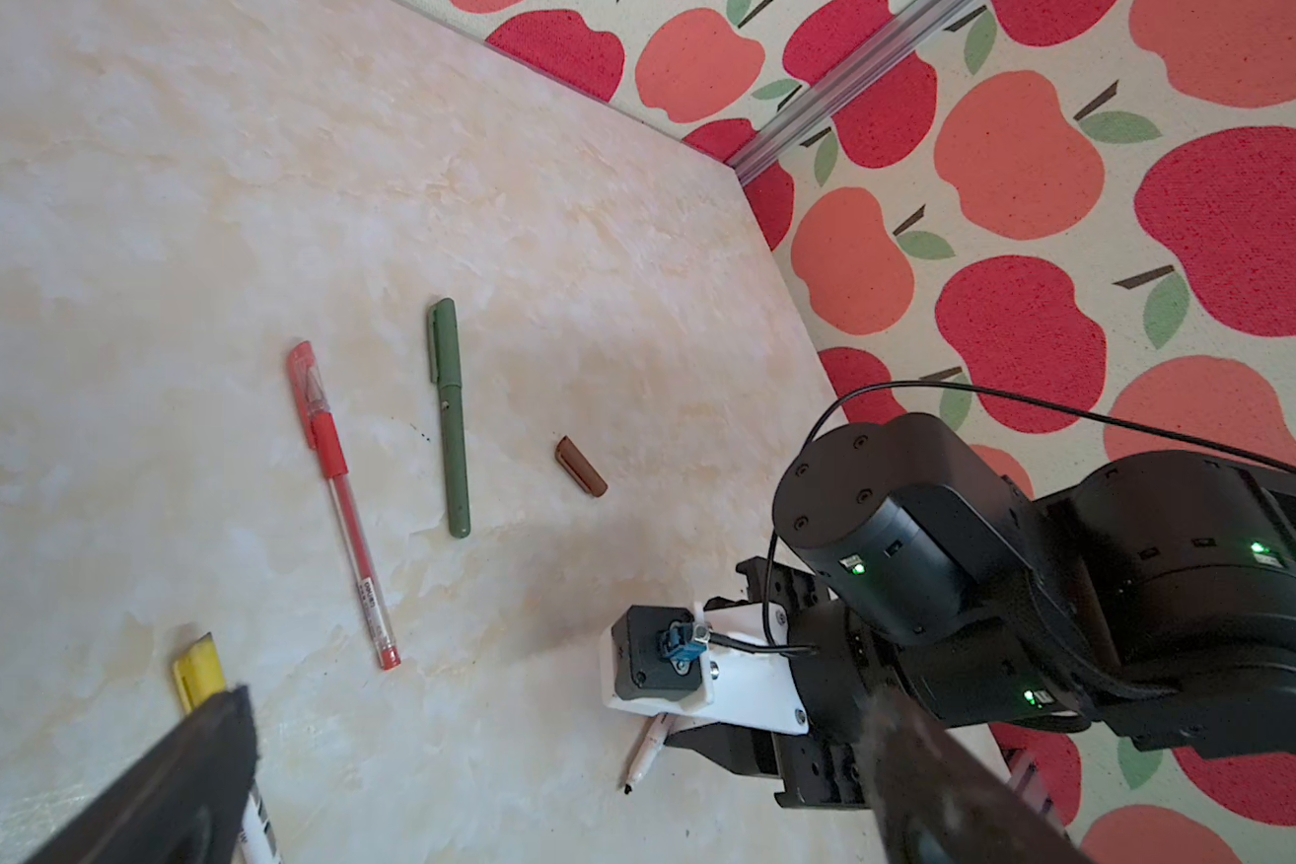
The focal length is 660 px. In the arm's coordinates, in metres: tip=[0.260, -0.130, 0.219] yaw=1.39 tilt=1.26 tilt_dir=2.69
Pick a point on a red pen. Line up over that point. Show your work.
Red pen: pixel (305, 373)
Going straight down, the gripper lands at: (151, 836)
Error right in the image ≈ 0.004 m
Error up in the image ≈ 0.176 m
Image right, in the arm's axes = (cos(yaw), sin(yaw)) = (cos(1.39), sin(1.39)) = (0.180, 0.984)
Image up, in the arm's axes = (-sin(yaw), cos(yaw)) = (-0.984, 0.180)
Move = error right * image right + error up * image up = 0.004 * (0.180, 0.984) + 0.176 * (-0.984, 0.180) = (-0.172, 0.036) m
Goal = tip + move = (0.260, -0.130) + (-0.172, 0.036) = (0.088, -0.094) m
Distance to move = sqrt((-0.172)^2 + 0.036^2) = 0.176 m
Lined up before the move (within 0.02 m)? 0.176 >= 0.02, so no
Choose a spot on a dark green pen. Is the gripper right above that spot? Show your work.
Dark green pen: pixel (443, 320)
Going straight down, the gripper lands at: (151, 836)
Error right in the image ≈ 0.072 m
Error up in the image ≈ 0.244 m
Image right, in the arm's axes = (cos(yaw), sin(yaw)) = (cos(1.39), sin(1.39)) = (0.180, 0.984)
Image up, in the arm's axes = (-sin(yaw), cos(yaw)) = (-0.984, 0.180)
Move = error right * image right + error up * image up = 0.072 * (0.180, 0.984) + 0.244 * (-0.984, 0.180) = (-0.227, 0.115) m
Goal = tip + move = (0.260, -0.130) + (-0.227, 0.115) = (0.033, -0.015) m
Distance to move = sqrt((-0.227)^2 + 0.115^2) = 0.254 m
Lined up (within 0.02 m)? 0.254 >= 0.02, so no
